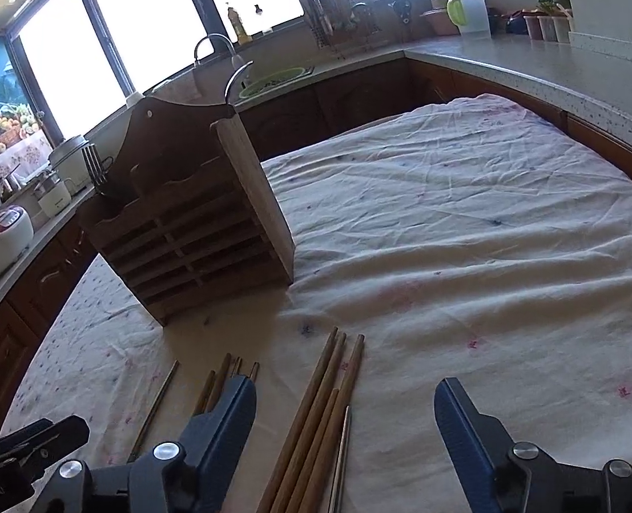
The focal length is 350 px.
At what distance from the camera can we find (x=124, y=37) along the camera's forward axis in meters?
1.592

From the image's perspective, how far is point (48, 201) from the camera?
130.3cm

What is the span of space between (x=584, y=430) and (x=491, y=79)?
0.579 metres

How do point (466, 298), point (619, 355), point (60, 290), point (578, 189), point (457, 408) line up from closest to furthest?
point (457, 408) → point (619, 355) → point (466, 298) → point (578, 189) → point (60, 290)

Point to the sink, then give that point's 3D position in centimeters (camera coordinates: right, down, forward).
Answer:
(273, 78), at (-19.4, -77.1, 137.7)

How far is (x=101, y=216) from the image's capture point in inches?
10.20

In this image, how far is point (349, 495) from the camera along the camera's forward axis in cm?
13.2

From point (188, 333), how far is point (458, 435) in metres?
0.245

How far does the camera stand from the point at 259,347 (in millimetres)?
234

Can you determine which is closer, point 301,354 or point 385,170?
point 301,354

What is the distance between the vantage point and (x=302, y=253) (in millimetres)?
307

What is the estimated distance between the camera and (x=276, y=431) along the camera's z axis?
0.176 m

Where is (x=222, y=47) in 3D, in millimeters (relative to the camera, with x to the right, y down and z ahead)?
(-495, -1082, 1539)

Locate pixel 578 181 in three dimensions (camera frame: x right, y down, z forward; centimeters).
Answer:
(23.0, -7.4, 24.5)

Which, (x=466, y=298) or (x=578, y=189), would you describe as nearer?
(x=466, y=298)

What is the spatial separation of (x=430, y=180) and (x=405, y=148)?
4.02 inches

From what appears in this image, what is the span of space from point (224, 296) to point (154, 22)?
6.889 feet

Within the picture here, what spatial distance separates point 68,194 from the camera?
139.0 centimetres
